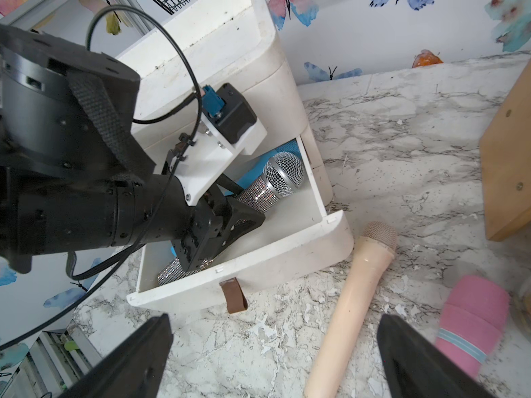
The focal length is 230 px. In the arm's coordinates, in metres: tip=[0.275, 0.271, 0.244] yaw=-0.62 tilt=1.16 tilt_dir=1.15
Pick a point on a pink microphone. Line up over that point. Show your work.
Pink microphone: pixel (476, 307)
Spot straight below the gripper: (351, 369)
Error right in the image ~ 0.131 m
Error up in the image ~ 0.041 m
Image right, in the arm's axes = (cos(yaw), sin(yaw)) = (cos(-0.62), sin(-0.62)) = (0.814, -0.581)
Image up, in the arm's axes = (-sin(yaw), cos(yaw)) = (0.581, 0.814)
Move = error right * image right + error up * image up = 0.131 * (0.814, -0.581) + 0.041 * (0.581, 0.814) = (0.130, -0.043) m
New position = tip + move = (0.275, 0.271) + (0.130, -0.043) = (0.405, 0.228) m
Distance to move = sqrt(0.130**2 + (-0.043)**2) = 0.137 m
Lined up before moving (within 0.02 m)? 0.137 >= 0.02, so no
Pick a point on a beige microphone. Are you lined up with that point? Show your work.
Beige microphone: pixel (375, 247)
Spot straight below the gripper: (351, 369)
Error right in the image ~ 0.059 m
Error up in the image ~ 0.111 m
Image right, in the arm's axes = (cos(yaw), sin(yaw)) = (cos(-0.62), sin(-0.62)) = (0.814, -0.581)
Image up, in the arm's axes = (-sin(yaw), cos(yaw)) = (0.581, 0.814)
Move = error right * image right + error up * image up = 0.059 * (0.814, -0.581) + 0.111 * (0.581, 0.814) = (0.113, 0.056) m
New position = tip + move = (0.275, 0.271) + (0.113, 0.056) = (0.388, 0.327) m
Distance to move = sqrt(0.113**2 + 0.056**2) = 0.126 m
Lined up (within 0.02 m)? 0.126 >= 0.02, so no
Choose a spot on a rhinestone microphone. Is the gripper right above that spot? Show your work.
Rhinestone microphone: pixel (280, 181)
Spot straight below the gripper: (351, 369)
Error right in the image ~ -0.020 m
Error up in the image ~ 0.147 m
Image right, in the arm's axes = (cos(yaw), sin(yaw)) = (cos(-0.62), sin(-0.62)) = (0.814, -0.581)
Image up, in the arm's axes = (-sin(yaw), cos(yaw)) = (0.581, 0.814)
Move = error right * image right + error up * image up = -0.020 * (0.814, -0.581) + 0.147 * (0.581, 0.814) = (0.069, 0.131) m
New position = tip + move = (0.275, 0.271) + (0.069, 0.131) = (0.344, 0.402) m
Distance to move = sqrt(0.069**2 + 0.131**2) = 0.148 m
Lined up (within 0.02 m)? 0.148 >= 0.02, so no
